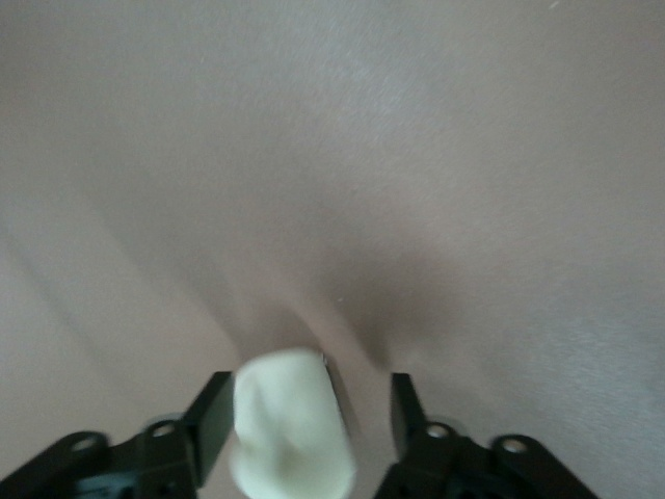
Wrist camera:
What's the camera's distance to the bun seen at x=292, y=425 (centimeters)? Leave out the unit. 15.7
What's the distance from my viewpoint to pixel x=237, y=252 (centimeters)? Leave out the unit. 18.8
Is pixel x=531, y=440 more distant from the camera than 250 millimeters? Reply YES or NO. NO
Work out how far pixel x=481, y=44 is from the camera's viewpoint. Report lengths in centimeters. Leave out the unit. 15.0
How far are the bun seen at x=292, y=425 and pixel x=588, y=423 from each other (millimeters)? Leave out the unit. 117
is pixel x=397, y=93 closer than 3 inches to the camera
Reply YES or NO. NO
